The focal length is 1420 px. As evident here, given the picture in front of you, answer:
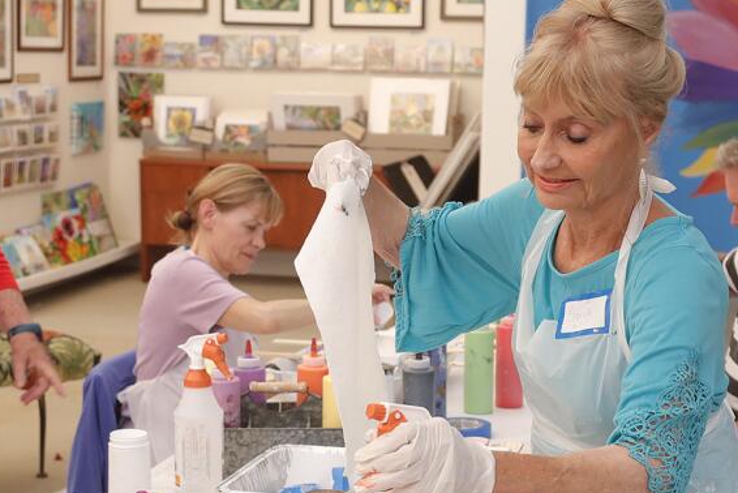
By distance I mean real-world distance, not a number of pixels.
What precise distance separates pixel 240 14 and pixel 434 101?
154 centimetres

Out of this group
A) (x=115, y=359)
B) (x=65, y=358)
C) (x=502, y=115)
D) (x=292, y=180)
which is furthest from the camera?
(x=292, y=180)

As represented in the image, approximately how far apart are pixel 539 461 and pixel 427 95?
7732 mm

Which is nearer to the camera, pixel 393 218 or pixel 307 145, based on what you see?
pixel 393 218

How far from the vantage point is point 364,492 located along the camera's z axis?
1700 millimetres

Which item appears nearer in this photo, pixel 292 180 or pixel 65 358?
pixel 65 358

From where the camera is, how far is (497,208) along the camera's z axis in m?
2.39

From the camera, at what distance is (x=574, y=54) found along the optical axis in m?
1.95

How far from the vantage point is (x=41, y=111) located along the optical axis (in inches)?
359

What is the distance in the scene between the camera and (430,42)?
31.2 ft

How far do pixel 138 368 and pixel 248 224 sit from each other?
48 cm

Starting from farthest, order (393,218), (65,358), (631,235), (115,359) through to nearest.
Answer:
1. (65,358)
2. (115,359)
3. (393,218)
4. (631,235)

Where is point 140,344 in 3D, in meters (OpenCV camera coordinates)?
(-0.62, 0.26, 3.79)

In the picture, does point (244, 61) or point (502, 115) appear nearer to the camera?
point (502, 115)

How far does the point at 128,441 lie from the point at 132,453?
24mm

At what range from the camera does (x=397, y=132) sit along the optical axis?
936 centimetres

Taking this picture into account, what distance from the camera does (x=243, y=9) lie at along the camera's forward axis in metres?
9.85

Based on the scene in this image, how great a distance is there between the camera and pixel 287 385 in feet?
10.5

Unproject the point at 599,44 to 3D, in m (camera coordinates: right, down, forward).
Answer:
(0.31, -0.27, 1.94)

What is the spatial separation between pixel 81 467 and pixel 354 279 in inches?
61.9

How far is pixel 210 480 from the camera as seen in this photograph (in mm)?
2492

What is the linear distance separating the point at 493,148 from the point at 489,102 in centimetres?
22

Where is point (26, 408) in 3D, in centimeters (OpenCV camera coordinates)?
(-162, 77, 662)
